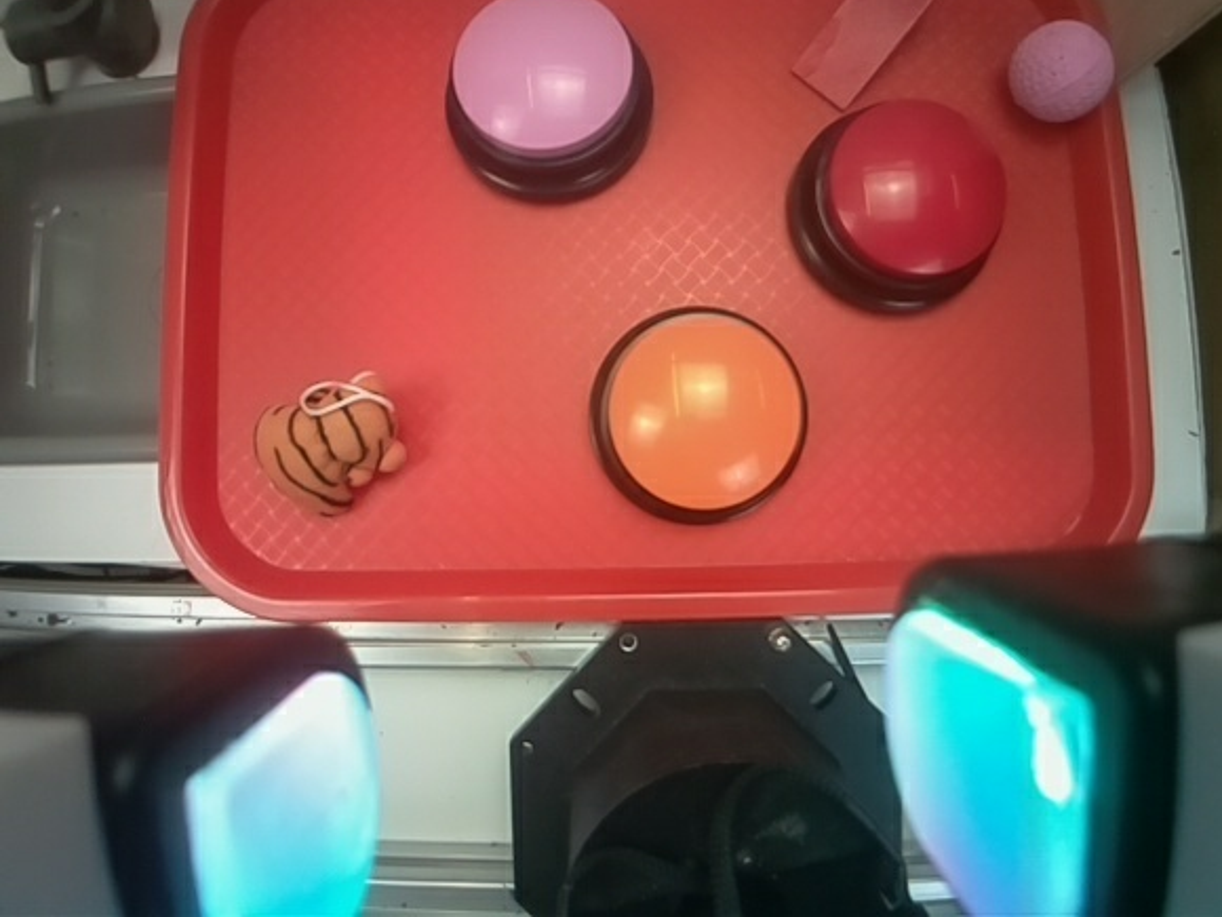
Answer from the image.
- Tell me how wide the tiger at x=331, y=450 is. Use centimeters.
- Around 5.4 centimeters.
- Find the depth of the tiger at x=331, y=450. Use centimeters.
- Around 26.0 centimeters.
